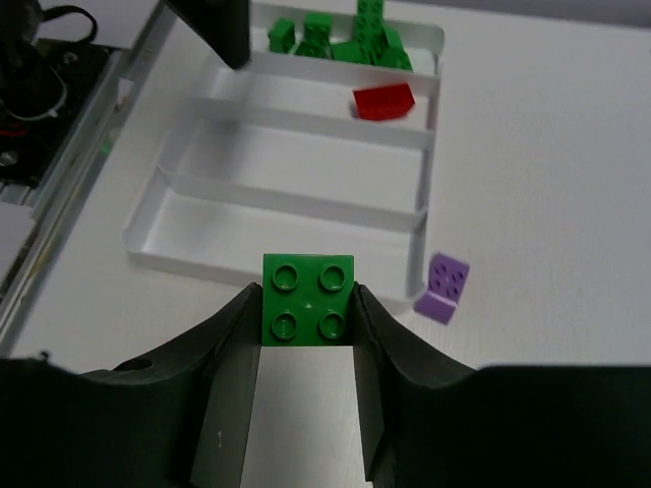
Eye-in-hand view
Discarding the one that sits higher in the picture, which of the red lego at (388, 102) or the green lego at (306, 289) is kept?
The green lego.
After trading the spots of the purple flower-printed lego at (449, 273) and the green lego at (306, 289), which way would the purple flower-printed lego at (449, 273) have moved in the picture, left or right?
Left.
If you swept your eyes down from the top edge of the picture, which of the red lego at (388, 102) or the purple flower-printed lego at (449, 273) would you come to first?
The red lego.
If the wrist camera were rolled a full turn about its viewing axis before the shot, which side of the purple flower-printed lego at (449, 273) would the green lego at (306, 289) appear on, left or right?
Left.
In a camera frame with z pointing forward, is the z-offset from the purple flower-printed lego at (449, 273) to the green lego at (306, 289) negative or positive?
Negative.
